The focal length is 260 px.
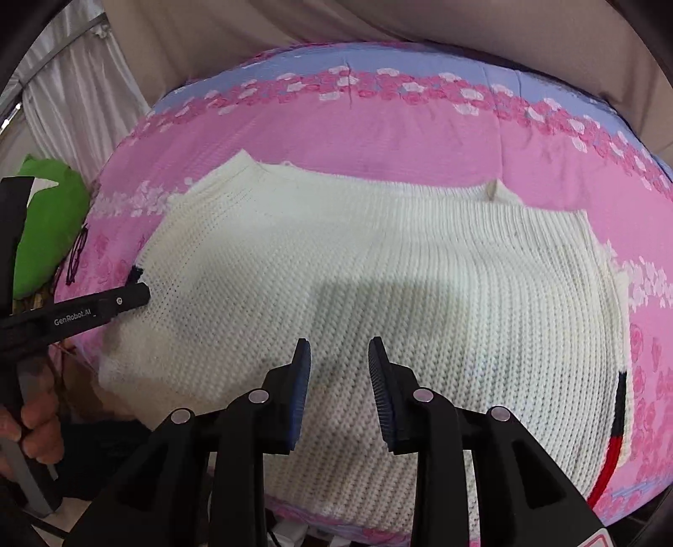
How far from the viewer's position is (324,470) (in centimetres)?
11.3

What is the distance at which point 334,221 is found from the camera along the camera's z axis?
0.199 m

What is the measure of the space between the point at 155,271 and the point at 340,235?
160mm

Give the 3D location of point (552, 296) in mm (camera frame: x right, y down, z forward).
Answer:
(141, 9, 129)

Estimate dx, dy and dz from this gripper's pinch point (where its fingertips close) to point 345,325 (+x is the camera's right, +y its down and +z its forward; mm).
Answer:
(3, -12, 24)

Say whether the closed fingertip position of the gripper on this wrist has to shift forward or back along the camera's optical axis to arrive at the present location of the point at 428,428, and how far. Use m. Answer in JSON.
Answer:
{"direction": "back", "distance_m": 0.065}

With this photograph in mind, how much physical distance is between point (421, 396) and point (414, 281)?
92 millimetres

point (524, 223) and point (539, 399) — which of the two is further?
point (524, 223)

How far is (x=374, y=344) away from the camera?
0.111m

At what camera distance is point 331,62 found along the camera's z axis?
0.369m

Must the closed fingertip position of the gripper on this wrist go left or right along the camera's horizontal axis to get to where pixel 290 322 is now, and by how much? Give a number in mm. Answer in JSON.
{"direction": "left", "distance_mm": 31}

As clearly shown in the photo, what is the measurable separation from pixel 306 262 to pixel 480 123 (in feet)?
0.916

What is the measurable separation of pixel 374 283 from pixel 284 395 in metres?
0.099

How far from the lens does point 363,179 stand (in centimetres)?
22.4

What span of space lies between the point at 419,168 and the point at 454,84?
22.7 cm

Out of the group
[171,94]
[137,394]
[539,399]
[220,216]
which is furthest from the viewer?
[171,94]

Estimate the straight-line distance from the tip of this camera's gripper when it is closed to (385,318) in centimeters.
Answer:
3.7

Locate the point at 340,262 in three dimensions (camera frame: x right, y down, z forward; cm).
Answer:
(0.1, -1.3, 17.4)

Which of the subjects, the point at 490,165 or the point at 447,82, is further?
the point at 447,82

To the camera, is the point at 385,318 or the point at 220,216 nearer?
the point at 385,318

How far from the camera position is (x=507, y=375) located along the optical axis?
0.118 metres

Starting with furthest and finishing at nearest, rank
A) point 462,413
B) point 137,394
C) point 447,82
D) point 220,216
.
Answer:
point 447,82
point 220,216
point 137,394
point 462,413

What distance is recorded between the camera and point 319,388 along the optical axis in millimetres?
138

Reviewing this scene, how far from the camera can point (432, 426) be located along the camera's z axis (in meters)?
0.063

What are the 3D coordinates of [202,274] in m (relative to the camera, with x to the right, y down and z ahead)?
(-0.106, -0.007, 0.184)

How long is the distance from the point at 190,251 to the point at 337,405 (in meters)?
0.167

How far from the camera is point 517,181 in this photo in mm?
205
